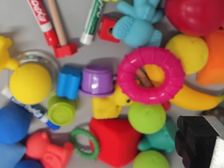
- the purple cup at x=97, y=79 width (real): 4.7 centimeters.
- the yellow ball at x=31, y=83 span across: 6.1 centimeters.
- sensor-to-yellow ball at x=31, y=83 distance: 33.7 centimeters.
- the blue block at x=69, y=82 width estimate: 3.6 centimeters.
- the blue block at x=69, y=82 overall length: 5.1 centimeters.
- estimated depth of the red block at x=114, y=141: 38.7 centimeters.
